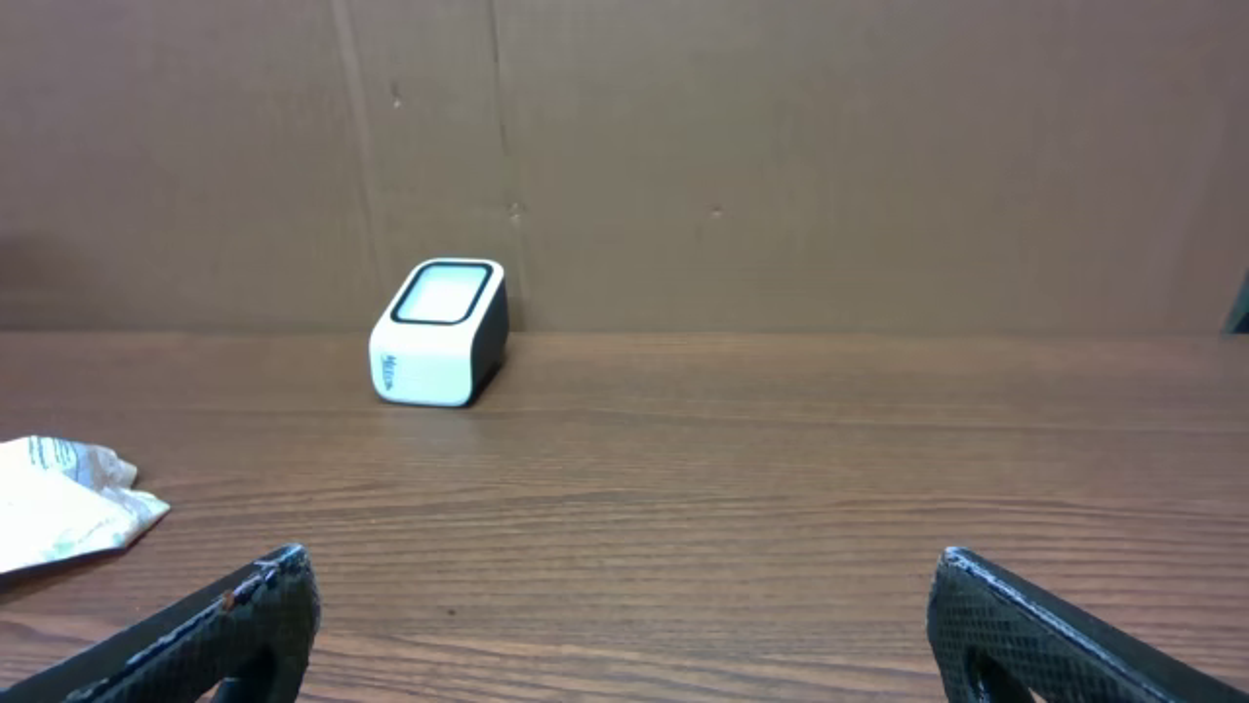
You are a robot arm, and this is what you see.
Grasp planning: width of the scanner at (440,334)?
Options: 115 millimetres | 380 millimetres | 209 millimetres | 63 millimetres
115 millimetres
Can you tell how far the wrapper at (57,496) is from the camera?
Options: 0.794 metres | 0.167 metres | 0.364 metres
0.364 metres
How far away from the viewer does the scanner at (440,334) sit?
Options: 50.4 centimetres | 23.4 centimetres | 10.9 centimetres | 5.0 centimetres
50.4 centimetres
